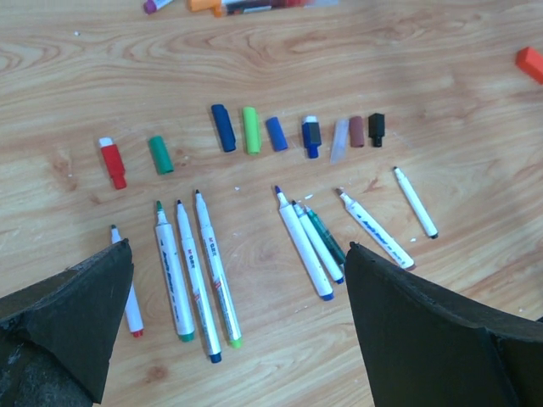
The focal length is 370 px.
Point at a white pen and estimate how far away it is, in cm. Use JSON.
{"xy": [404, 182], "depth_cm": 37.6}
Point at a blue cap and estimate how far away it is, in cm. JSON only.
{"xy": [279, 143], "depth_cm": 33.5}
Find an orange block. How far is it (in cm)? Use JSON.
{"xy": [531, 61], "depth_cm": 46.5}
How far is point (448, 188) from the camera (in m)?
0.40
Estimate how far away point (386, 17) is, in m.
0.41
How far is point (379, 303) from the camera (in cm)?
11.3
